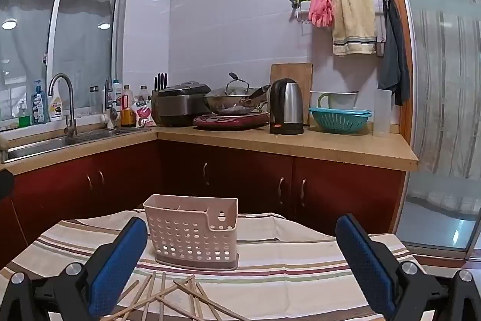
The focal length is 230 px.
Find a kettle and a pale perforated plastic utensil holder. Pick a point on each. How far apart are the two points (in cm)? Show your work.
Kettle: pixel (285, 98), depth ≈ 91.2 cm
Pale perforated plastic utensil holder: pixel (193, 233), depth ≈ 42.5 cm
Difference in the image plane ≈ 45.8 cm
Depth difference = 91.2 - 42.5 = 48.7 cm
Total distance = √(difference in the image plane² + depth difference²) = √(45.8² + 48.7²) = 66.9 cm
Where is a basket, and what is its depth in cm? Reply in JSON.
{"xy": [333, 121], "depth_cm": 95.2}
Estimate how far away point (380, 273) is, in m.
0.068
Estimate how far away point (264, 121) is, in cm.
121.2
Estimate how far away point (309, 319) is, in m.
0.307
